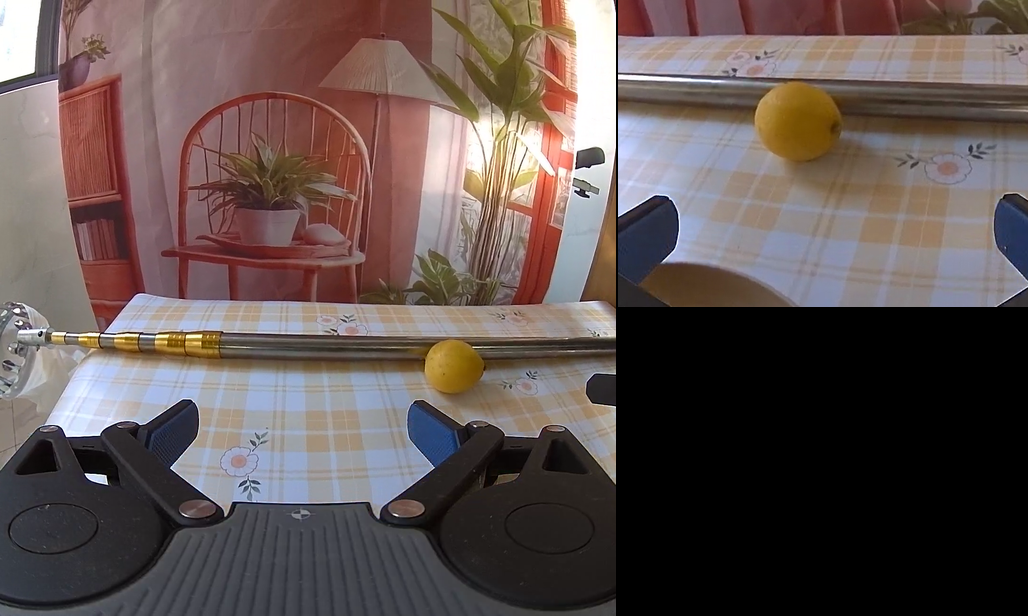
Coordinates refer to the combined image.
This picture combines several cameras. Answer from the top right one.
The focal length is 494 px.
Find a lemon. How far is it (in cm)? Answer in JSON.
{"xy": [798, 121], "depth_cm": 32.4}
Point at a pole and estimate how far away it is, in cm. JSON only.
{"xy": [989, 93], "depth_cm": 33.9}
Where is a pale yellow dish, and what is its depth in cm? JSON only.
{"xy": [727, 300], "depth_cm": 23.7}
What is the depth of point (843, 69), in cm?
45.1
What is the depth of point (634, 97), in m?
0.449
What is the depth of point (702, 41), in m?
0.558
